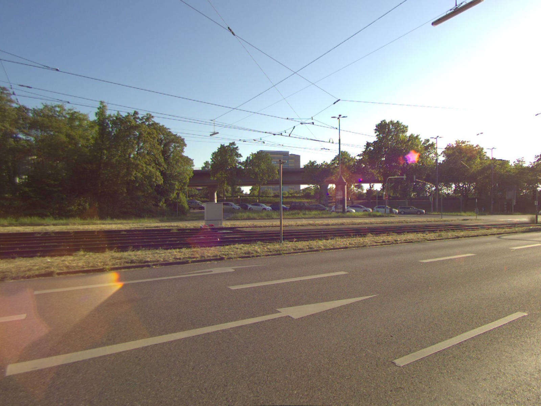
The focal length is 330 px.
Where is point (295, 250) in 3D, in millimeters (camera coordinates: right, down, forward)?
(822, 1494, 10921)

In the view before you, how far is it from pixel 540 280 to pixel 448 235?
1037cm

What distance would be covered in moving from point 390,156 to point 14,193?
54.8m

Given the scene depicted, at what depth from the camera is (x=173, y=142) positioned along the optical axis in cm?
4180

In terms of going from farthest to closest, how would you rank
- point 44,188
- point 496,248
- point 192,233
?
1. point 44,188
2. point 192,233
3. point 496,248

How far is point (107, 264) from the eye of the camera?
830 cm

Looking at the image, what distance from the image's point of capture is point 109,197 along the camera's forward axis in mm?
35187

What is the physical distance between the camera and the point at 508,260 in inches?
350

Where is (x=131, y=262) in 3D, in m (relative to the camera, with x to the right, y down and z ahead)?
(-3.44, 1.42, 8.55)

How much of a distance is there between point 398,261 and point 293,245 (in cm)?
384

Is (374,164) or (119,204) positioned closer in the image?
(119,204)

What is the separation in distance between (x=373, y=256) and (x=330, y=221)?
17416 mm

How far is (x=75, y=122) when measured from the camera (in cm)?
4152

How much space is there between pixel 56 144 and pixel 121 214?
34.5ft

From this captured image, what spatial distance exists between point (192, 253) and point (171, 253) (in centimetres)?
57

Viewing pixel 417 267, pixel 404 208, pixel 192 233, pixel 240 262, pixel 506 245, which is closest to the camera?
pixel 417 267

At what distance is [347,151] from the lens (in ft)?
228

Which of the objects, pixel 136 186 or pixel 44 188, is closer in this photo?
pixel 44 188

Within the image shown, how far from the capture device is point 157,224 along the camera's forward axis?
20.3 meters

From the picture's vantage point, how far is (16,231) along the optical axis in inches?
660

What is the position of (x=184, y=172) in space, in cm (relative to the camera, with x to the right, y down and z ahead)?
(-1094, -376, 4334)

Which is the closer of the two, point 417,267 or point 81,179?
point 417,267

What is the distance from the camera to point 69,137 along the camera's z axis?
40496 mm
